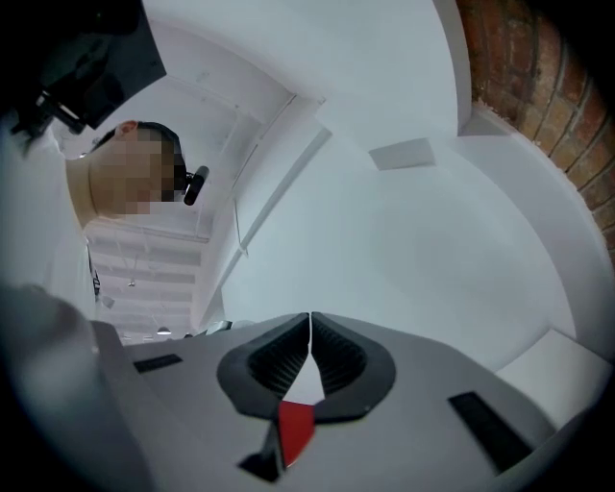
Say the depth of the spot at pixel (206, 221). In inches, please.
It's about 103.0 inches away.
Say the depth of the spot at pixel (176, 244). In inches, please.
It's about 109.6 inches away.
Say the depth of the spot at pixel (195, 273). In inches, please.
It's about 138.8 inches away.
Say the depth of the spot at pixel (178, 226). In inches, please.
It's about 95.1 inches away.
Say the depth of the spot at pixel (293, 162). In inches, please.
It's about 40.2 inches away.
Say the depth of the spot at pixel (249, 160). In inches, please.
It's about 67.5 inches away.
